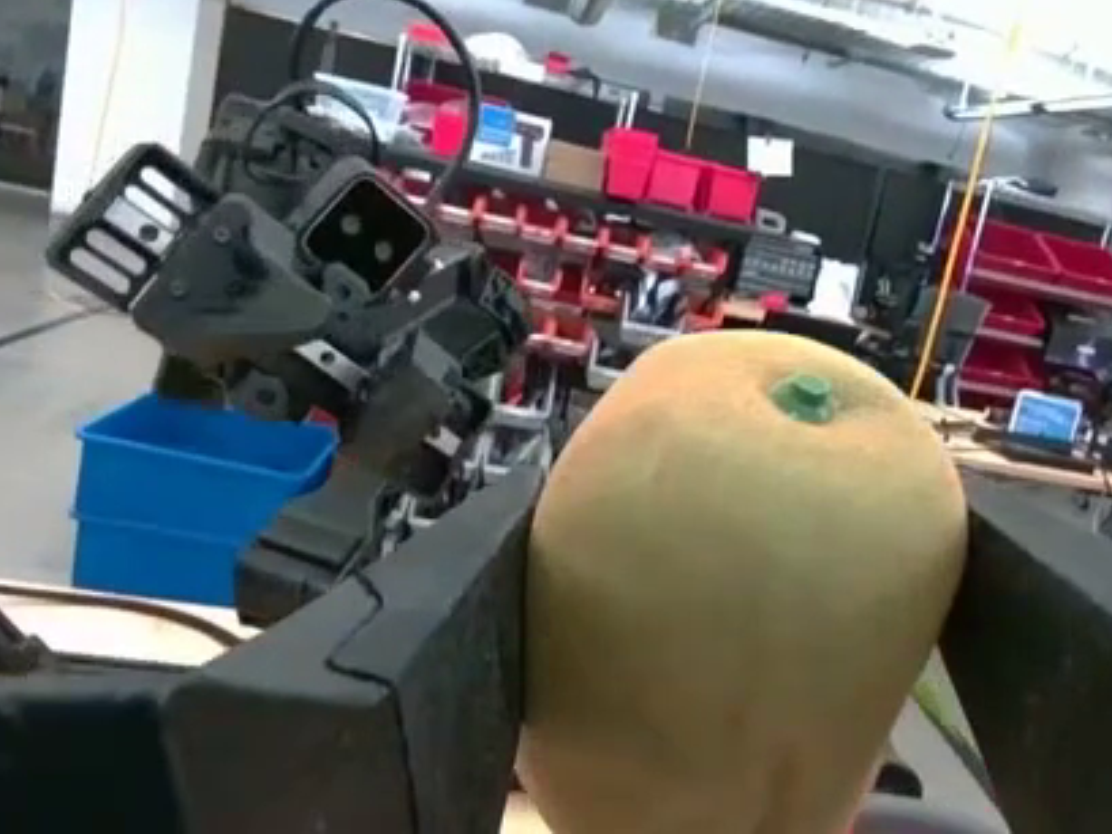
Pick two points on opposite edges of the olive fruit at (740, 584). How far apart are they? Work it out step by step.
Real span ≈ 4.2 cm
Edge pixels: (528, 576), (954, 593)
Span in pixels = √((954 - 528)² + (593 - 576)²) = 426 px
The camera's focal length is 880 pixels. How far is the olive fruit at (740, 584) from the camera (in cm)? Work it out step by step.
Depth = focal length · real span / span in pixels = 880 · 4.2 / 426 = 8.7 cm
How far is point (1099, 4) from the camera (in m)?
4.57
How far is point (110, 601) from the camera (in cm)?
69.1
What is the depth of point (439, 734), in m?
0.07
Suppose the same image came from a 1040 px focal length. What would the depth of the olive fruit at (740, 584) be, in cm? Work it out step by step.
Depth = focal length · real span / span in pixels = 1040 · 4.2 / 426 = 10.3 cm
